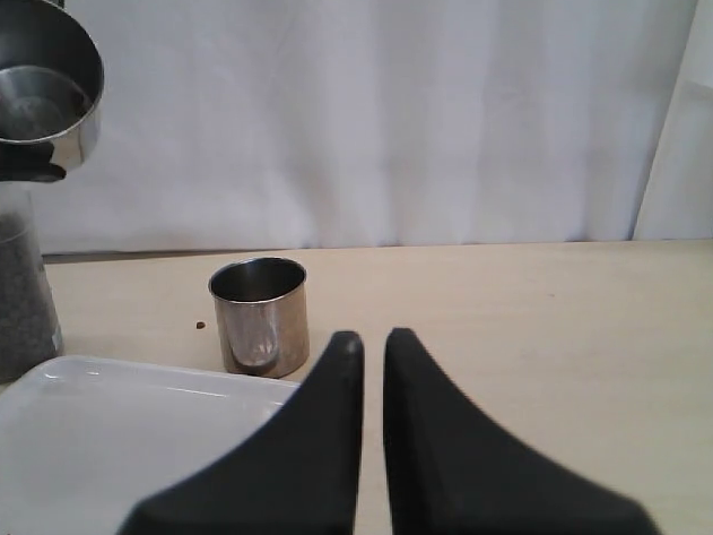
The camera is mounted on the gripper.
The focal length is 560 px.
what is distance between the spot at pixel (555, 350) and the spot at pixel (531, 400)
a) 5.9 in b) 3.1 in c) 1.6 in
b
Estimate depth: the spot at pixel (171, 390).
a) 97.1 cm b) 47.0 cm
b
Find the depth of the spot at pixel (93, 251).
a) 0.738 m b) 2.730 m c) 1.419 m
a
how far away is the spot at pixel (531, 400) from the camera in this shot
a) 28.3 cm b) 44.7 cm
b
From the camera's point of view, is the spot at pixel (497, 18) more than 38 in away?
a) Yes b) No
b
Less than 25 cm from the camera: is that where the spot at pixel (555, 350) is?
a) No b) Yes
a
